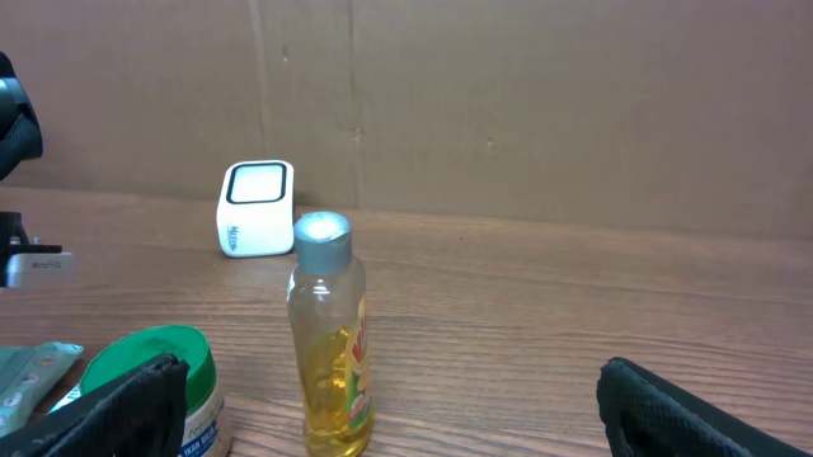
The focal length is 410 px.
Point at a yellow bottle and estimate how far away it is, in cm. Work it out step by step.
Location: (325, 286)
Opposite edges: (293, 336), (365, 332)
Span in the image = sqrt((365 - 293)^2 + (336 - 332)^2) = 72 px
Physical span ≈ 4.1 cm
Depth = focal length * physical span / span in the image = 410 * 4.1 / 72 = 23.3 cm
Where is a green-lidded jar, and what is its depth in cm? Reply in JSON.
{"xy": [179, 340], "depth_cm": 25.3}
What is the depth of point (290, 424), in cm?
29.6
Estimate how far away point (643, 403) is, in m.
0.08
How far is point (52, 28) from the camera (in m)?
0.62
